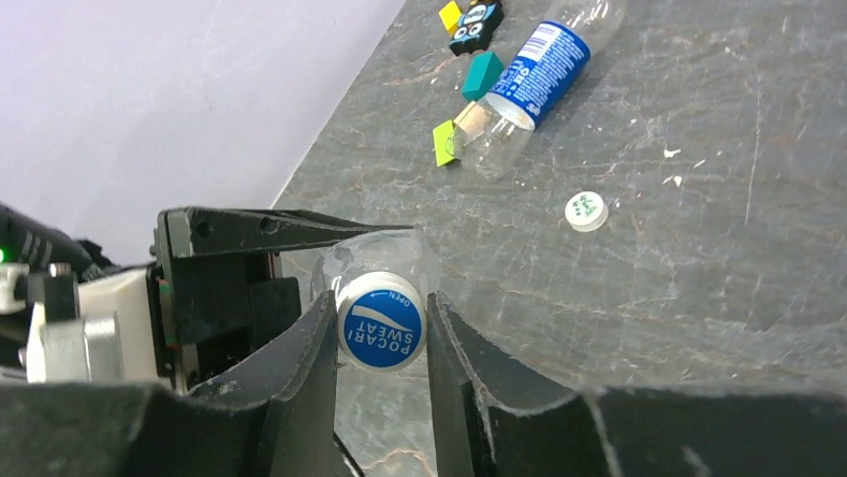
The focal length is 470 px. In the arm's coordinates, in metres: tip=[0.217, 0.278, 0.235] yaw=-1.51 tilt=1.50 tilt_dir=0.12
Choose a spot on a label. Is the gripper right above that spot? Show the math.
Label: pixel (541, 73)
Where the gripper would land: (384, 299)
Error right in the image ≈ 0.033 m
Error up in the image ≈ 0.273 m
Image right, in the arm's axes = (cos(yaw), sin(yaw)) = (cos(-1.51), sin(-1.51)) = (0.061, -0.998)
Image up, in the arm's axes = (-sin(yaw), cos(yaw)) = (0.998, 0.061)
Move = error right · image right + error up · image up = 0.033 · (0.061, -0.998) + 0.273 · (0.998, 0.061) = (0.274, -0.016) m
Target = tip + move = (0.217, 0.278) + (0.274, -0.016) = (0.491, 0.262) m
Length of the move = √(0.274² + (-0.016)²) = 0.274 m
Lined up (within 0.02 m)? 0.274 ≥ 0.02, so no
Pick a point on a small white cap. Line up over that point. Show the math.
Small white cap: pixel (586, 207)
Where the gripper would land: (384, 299)
Error right in the image ≈ 0.028 m
Error up in the image ≈ 0.155 m
Image right, in the arm's axes = (cos(yaw), sin(yaw)) = (cos(-1.51), sin(-1.51)) = (0.061, -0.998)
Image up, in the arm's axes = (-sin(yaw), cos(yaw)) = (0.998, 0.061)
Move = error right · image right + error up · image up = 0.028 · (0.061, -0.998) + 0.155 · (0.998, 0.061) = (0.156, -0.018) m
Target = tip + move = (0.217, 0.278) + (0.156, -0.018) = (0.373, 0.260) m
Length of the move = √(0.156² + (-0.018)²) = 0.157 m
Lined up already (within 0.02 m)? 0.157 ≥ 0.02, so no
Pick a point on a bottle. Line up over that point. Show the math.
Bottle: pixel (586, 14)
Where the gripper would land: (384, 299)
Error right in the image ≈ 0.081 m
Error up in the image ≈ 0.318 m
Image right, in the arm's axes = (cos(yaw), sin(yaw)) = (cos(-1.51), sin(-1.51)) = (0.061, -0.998)
Image up, in the arm's axes = (-sin(yaw), cos(yaw)) = (0.998, 0.061)
Move = error right · image right + error up · image up = 0.081 · (0.061, -0.998) + 0.318 · (0.998, 0.061) = (0.322, -0.061) m
Target = tip + move = (0.217, 0.278) + (0.322, -0.061) = (0.539, 0.217) m
Length of the move = √(0.322² + (-0.061)²) = 0.328 m
Lined up already (within 0.02 m)? 0.328 ≥ 0.02, so no
